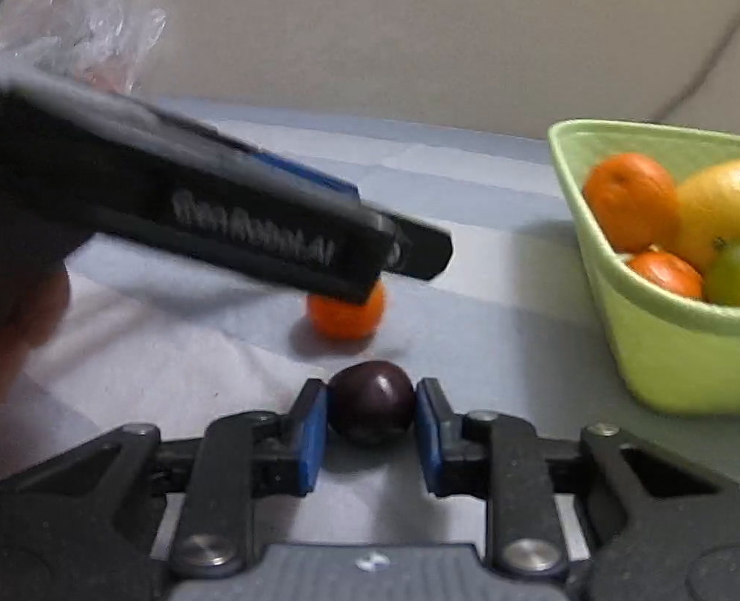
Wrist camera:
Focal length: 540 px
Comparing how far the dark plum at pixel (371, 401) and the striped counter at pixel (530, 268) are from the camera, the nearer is the dark plum.
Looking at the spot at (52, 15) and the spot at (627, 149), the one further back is the spot at (52, 15).
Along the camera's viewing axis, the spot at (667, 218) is 168 mm out.
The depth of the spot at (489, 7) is 375 mm.
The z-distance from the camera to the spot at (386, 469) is 144 mm.
